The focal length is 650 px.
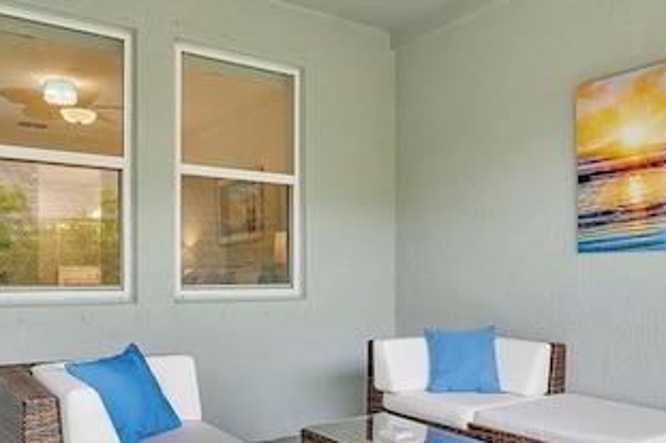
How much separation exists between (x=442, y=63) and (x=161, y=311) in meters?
2.52

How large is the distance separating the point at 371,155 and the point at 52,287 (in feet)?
7.91

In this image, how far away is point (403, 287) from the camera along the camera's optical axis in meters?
4.80

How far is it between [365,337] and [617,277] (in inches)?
75.3

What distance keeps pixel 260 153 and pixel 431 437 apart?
96.7 inches

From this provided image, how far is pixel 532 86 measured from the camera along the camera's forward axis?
12.9ft

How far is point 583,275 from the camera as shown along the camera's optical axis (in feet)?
11.6

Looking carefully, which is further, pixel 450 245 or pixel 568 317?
pixel 450 245

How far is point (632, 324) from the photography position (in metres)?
3.29

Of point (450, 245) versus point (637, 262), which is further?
point (450, 245)

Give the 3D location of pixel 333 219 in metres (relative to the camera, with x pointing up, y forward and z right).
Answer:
(0.00, 4.62, 0.00)

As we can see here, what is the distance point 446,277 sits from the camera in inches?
174

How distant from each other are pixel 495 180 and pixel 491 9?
3.52 feet

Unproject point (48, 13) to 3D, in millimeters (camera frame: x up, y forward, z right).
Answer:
(1111, 3657, -1542)

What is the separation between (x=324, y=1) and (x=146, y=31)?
1.20 meters

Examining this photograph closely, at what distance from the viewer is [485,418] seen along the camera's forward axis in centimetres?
300

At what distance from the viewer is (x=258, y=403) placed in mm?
4136

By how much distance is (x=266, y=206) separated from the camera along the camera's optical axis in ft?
14.5

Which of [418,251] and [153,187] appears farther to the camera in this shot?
[418,251]

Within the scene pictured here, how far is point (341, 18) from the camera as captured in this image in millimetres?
4723

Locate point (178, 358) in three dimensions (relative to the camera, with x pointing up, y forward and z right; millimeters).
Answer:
(-633, 2919, -703)

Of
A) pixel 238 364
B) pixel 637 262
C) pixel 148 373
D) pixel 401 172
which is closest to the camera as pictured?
pixel 148 373

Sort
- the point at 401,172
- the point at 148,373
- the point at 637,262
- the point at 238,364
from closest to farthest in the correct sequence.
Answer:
the point at 148,373
the point at 637,262
the point at 238,364
the point at 401,172
